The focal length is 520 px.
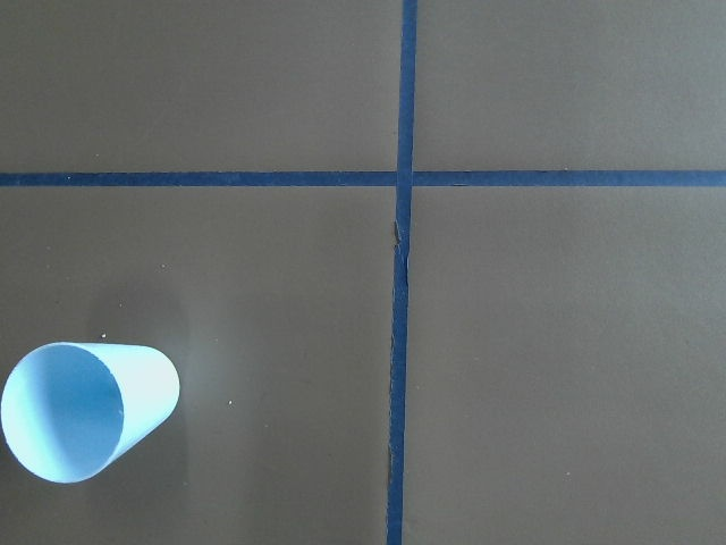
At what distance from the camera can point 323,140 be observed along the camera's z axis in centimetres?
36.0

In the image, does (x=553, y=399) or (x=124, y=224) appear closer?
(x=553, y=399)

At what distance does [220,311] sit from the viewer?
1.201 feet

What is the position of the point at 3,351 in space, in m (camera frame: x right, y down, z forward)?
(-0.266, 0.060, 0.386)

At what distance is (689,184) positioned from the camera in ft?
1.085

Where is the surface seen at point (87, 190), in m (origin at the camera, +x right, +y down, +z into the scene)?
(-0.201, -0.059, 0.381)

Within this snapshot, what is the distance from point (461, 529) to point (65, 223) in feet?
1.147

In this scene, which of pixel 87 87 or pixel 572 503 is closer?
pixel 572 503

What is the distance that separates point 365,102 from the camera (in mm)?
357

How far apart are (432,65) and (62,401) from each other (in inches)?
12.76

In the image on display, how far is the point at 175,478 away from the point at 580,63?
392mm

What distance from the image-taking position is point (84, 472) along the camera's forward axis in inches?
11.39

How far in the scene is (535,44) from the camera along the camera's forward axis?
34.5 centimetres

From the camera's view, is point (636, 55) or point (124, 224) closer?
point (636, 55)

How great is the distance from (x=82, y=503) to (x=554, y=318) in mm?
354

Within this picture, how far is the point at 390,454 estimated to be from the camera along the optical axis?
1.143ft

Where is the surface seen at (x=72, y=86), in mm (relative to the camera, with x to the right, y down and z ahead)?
(-215, -135, 385)

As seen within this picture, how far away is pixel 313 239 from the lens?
359mm

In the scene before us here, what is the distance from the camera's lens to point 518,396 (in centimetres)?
34.0

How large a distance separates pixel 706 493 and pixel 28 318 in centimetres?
47.4

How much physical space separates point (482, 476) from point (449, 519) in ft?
0.117
